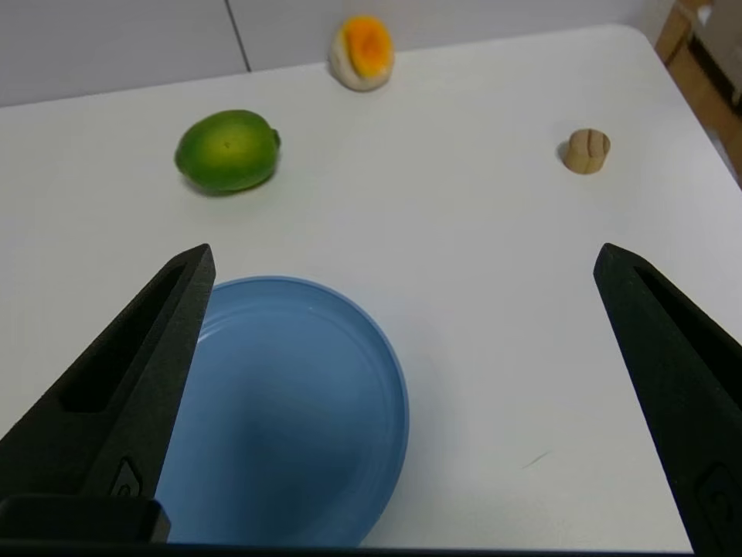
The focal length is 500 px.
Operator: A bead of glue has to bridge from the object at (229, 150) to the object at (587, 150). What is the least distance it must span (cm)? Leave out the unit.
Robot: 23.1
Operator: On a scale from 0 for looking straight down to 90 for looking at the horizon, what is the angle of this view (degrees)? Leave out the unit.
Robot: 32
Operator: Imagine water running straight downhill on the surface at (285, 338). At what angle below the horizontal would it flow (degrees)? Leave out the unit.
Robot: 6
